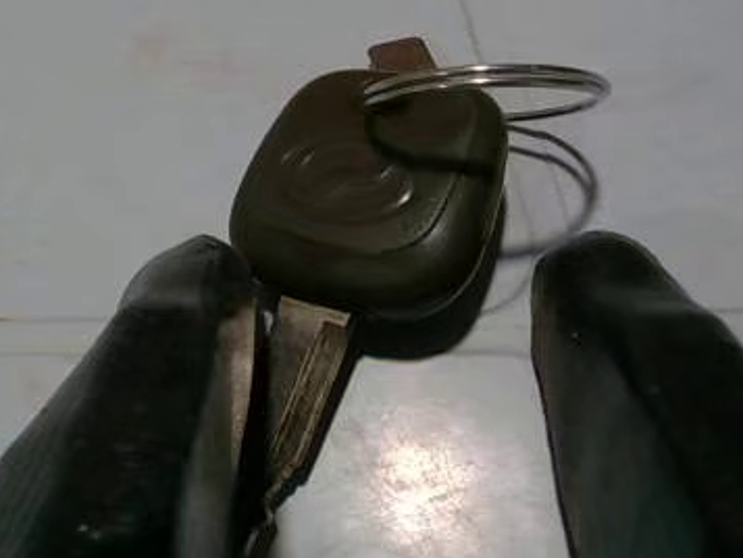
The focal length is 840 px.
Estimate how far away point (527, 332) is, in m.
0.103
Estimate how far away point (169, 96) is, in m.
0.129
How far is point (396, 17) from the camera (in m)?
0.131
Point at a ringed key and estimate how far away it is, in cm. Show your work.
Pixel: (367, 205)
Edges: (239, 186), (400, 322)
Size in the image = √((400 − 239)² + (322 − 186)²) = 211 px
Real size ≈ 2.8 cm
Depth = focal length × real size / size in the image = 840 × 2.8 / 211 = 11.1 cm
